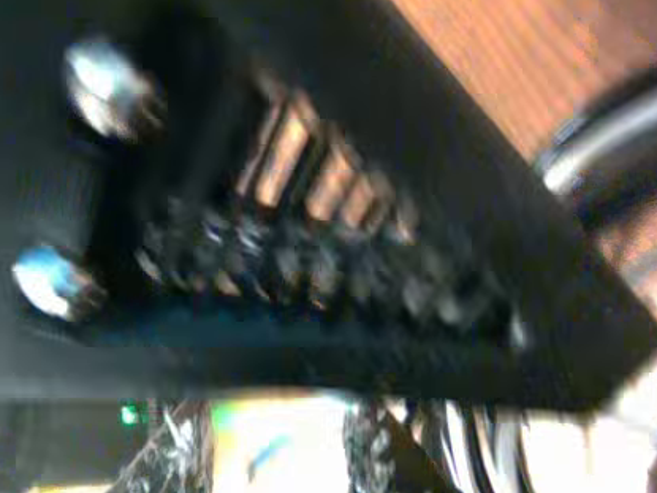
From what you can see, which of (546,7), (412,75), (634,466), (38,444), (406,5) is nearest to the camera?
(412,75)

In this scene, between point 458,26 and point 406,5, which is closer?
point 458,26

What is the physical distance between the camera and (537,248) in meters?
0.052

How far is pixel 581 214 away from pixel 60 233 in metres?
0.118

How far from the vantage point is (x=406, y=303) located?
0.188 ft

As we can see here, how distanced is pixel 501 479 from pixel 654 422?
1.61 inches

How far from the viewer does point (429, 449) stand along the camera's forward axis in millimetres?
155

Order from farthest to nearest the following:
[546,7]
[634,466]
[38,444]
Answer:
[38,444], [546,7], [634,466]

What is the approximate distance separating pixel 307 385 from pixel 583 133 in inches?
4.17

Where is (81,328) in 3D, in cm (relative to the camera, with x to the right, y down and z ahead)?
(-2.6, 0.9, 5.2)

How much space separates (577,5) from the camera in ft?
0.456

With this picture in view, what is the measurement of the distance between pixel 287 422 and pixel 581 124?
0.535ft

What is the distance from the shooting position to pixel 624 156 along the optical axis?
0.123 metres

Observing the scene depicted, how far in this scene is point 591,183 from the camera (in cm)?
12.8

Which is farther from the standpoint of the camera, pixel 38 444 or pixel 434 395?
pixel 38 444

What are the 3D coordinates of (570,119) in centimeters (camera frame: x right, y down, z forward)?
(5.9, -3.1, 13.5)

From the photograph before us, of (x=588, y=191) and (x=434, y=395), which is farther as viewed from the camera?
(x=588, y=191)

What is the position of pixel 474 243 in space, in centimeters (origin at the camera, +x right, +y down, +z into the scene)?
(1.4, 0.0, 5.1)

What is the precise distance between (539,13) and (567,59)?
0.019m

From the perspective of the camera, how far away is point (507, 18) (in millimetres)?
157

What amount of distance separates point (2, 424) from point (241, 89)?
321 millimetres

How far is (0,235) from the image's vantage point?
4.5 cm

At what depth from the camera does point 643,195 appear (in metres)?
0.118
